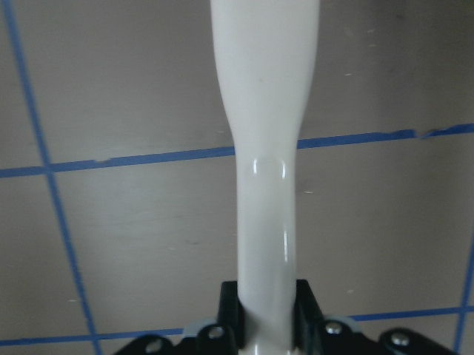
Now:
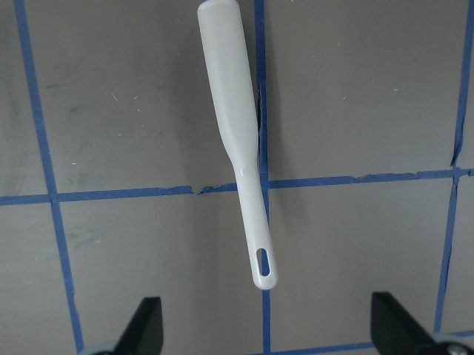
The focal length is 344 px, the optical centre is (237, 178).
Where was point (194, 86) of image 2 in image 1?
[437, 14]
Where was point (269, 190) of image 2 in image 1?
out of view
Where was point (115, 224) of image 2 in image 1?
[330, 173]
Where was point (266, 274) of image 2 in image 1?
out of view
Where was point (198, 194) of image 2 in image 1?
[423, 138]
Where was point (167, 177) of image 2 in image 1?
[392, 120]
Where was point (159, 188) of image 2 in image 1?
[381, 133]
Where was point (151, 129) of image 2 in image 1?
[382, 67]
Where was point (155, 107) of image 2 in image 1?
[391, 41]
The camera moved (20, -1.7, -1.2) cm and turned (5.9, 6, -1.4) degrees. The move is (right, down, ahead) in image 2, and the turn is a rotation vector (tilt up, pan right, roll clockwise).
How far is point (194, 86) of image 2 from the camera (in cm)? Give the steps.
In image 1: (437, 14)
Lens distortion: small
With the camera's turn undone = (437, 14) rotated by (-5.9, -6, 1.4) degrees = (388, 67)
Disparity in x = 388 − 194 = 194 px
Pixels from centre = 388 − 237 = 151 px
Depth = (focal length × move right − pixels from centre × move ahead) ÷ disparity = (344 × 20 − 151 × (-1.2)) ÷ 194 = (6880 − (-181.2)) ÷ 194 = 7061.2 ÷ 194 = 36.4 cm
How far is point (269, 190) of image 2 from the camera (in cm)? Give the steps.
In image 1: out of view, so can't triangulate
Depth ≈ 39.7 cm
